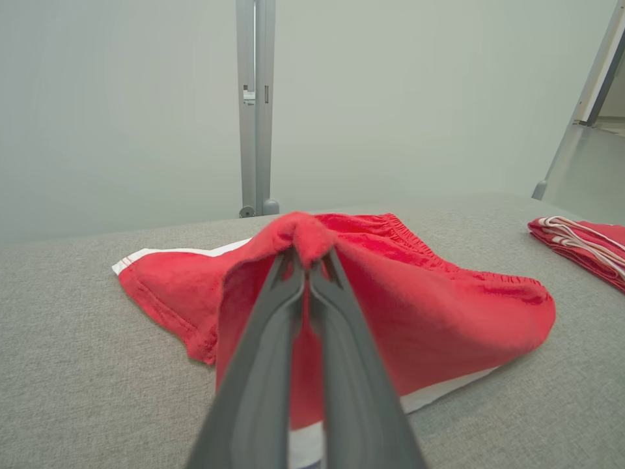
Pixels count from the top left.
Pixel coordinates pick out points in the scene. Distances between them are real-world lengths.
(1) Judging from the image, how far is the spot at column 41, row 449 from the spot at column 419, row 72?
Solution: 75.3 centimeters.
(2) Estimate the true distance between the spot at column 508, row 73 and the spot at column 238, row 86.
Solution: 64.4 centimeters.
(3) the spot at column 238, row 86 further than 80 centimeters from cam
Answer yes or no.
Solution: No.
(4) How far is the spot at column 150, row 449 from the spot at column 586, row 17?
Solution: 117.6 centimeters.
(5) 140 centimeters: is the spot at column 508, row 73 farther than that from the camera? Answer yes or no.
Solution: No.
